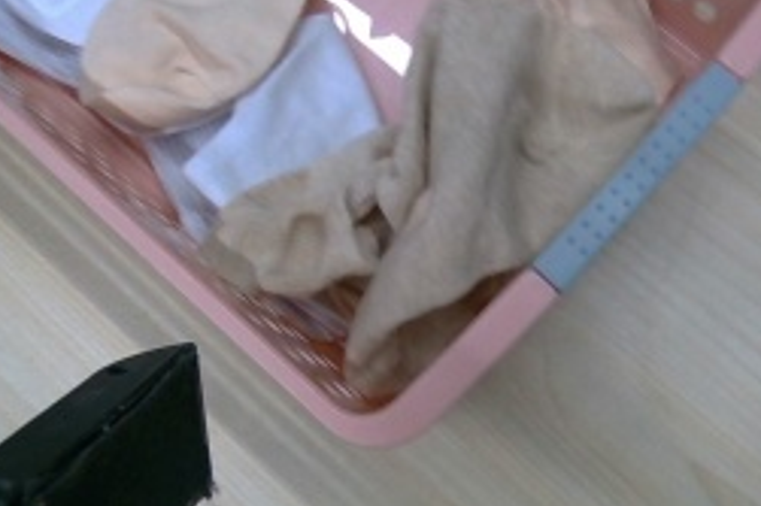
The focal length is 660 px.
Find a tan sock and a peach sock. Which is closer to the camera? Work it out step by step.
Tan sock: pixel (495, 159), depth ~ 20.3 cm
Peach sock: pixel (192, 34), depth ~ 24.7 cm
Compare the depths: 20.3 < 24.7
Closer to the camera: tan sock
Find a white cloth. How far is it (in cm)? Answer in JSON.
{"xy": [274, 113], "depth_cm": 24.0}
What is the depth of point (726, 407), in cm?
24.8
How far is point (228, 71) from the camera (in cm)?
24.2
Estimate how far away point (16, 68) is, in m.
0.269
